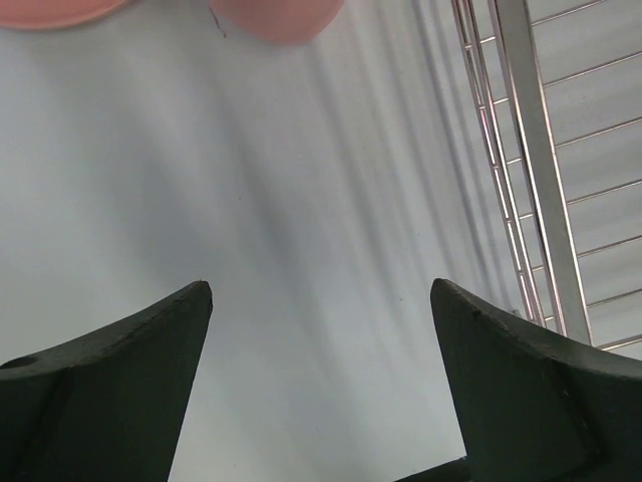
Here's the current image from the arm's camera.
1. Left or right of the claw is the pink cup located at column 275, row 20?
Left.
2. How far to go forward till I'm level with the pink cup located at column 275, row 20, in meters?
0.138 m.
